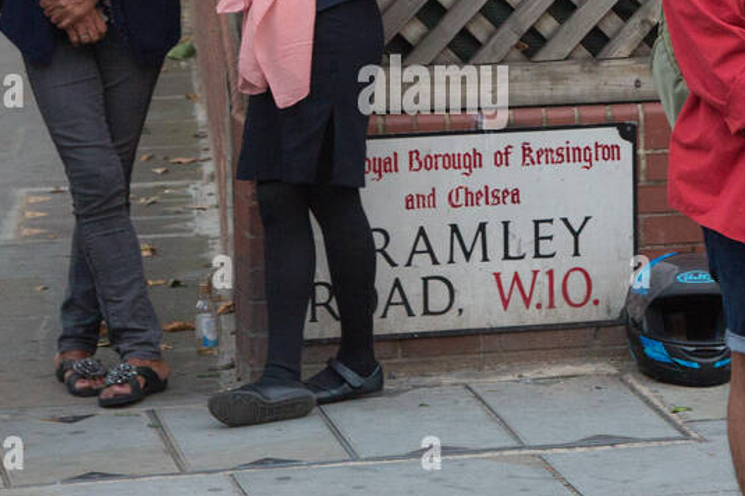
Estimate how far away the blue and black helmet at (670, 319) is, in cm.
630.9
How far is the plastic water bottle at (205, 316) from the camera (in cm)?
696.5
